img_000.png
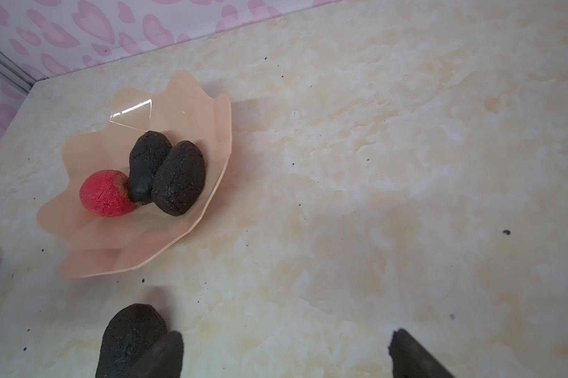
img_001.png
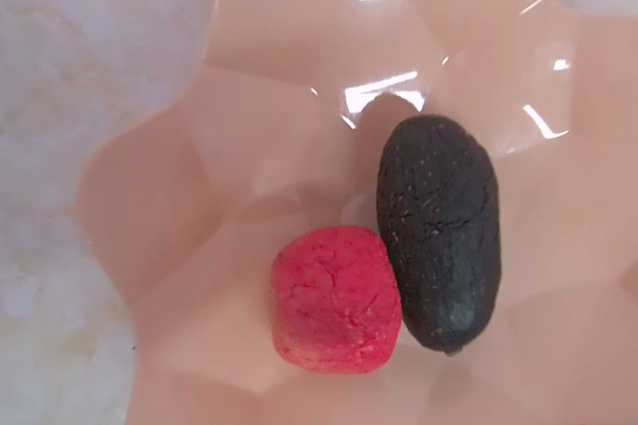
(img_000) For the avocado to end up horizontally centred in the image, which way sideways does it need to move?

right

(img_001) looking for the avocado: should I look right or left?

right

